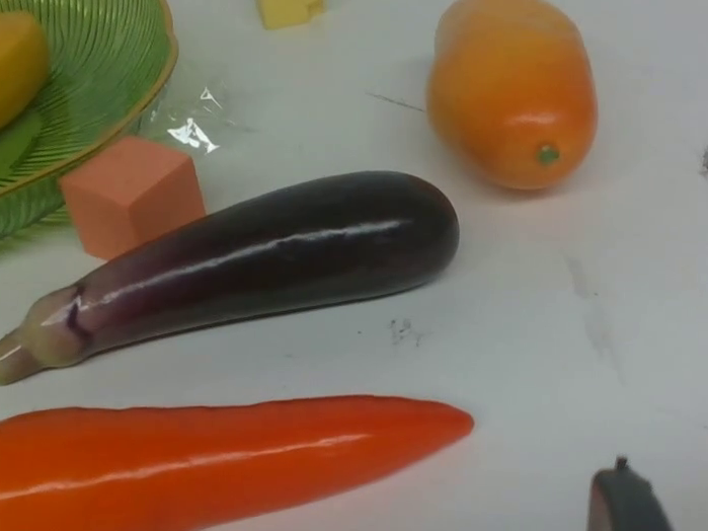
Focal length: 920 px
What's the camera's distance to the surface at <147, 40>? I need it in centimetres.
about 43.5 cm
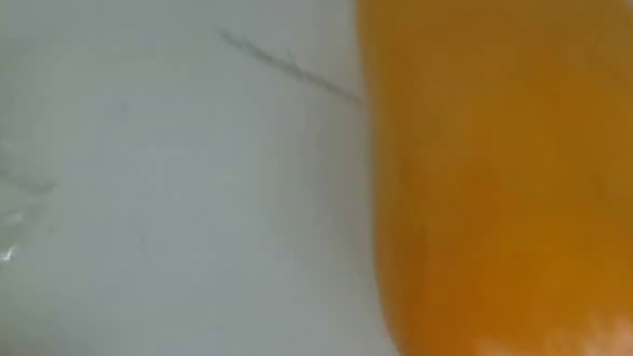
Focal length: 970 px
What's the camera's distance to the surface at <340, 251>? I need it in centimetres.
about 24.2 cm
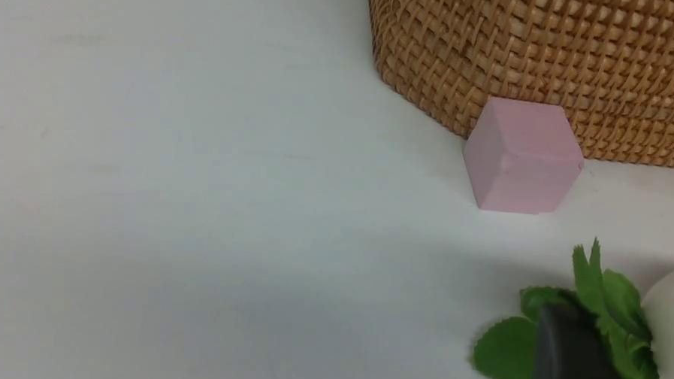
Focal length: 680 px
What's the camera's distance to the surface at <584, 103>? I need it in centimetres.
about 29.7 cm
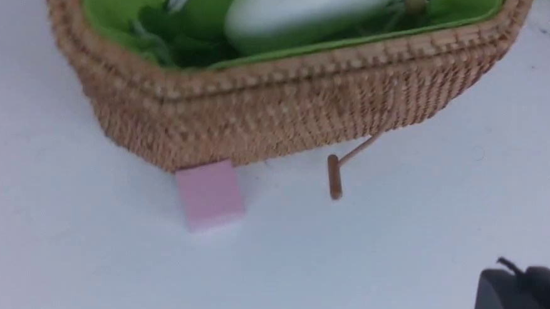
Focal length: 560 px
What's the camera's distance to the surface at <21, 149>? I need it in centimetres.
about 37.5 cm
